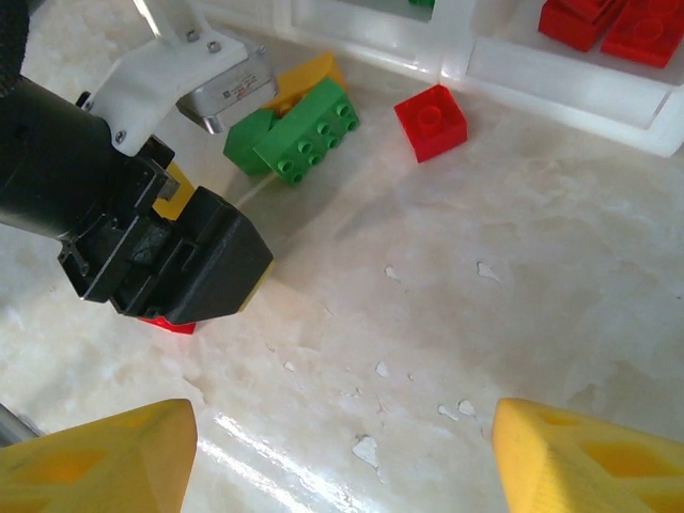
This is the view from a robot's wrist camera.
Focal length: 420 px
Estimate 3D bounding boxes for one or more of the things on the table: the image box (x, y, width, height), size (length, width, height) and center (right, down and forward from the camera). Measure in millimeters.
green toy block: [254, 78, 105, 107], [62, 26, 31], [-19, -74, 267] mm

